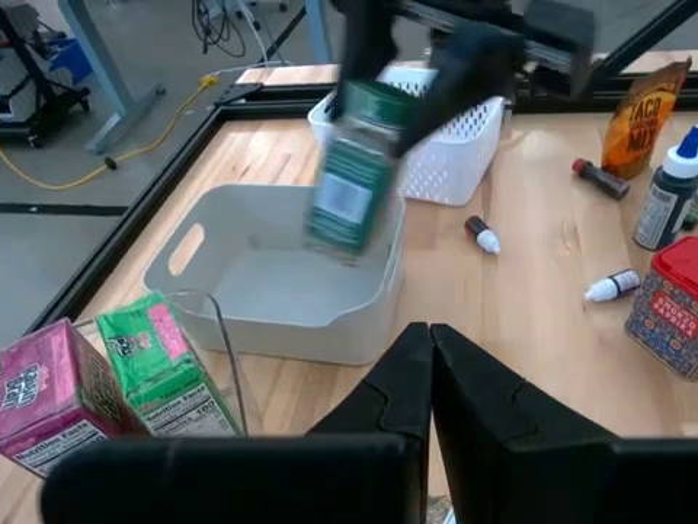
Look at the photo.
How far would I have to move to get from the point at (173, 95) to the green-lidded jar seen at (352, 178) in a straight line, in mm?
3024

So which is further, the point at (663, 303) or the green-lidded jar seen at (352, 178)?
point at (663, 303)

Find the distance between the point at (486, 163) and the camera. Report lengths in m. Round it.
0.52

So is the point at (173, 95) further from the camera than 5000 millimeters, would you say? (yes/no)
no

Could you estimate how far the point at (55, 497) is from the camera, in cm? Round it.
4

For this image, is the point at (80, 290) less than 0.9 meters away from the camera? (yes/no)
yes

